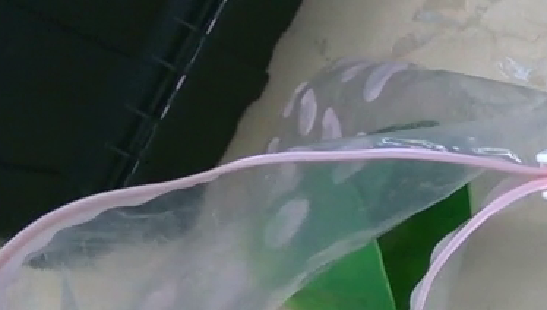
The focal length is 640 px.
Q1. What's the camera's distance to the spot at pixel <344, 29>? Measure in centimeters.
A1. 45.3 centimeters.

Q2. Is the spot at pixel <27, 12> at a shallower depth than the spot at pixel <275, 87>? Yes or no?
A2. Yes.

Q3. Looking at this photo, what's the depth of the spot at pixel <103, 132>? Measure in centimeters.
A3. 38.0 centimeters.

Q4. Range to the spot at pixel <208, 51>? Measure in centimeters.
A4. 38.6 centimeters.

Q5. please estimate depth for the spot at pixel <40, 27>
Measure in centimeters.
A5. 33.4 centimeters.

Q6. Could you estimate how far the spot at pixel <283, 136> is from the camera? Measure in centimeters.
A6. 46.0 centimeters.

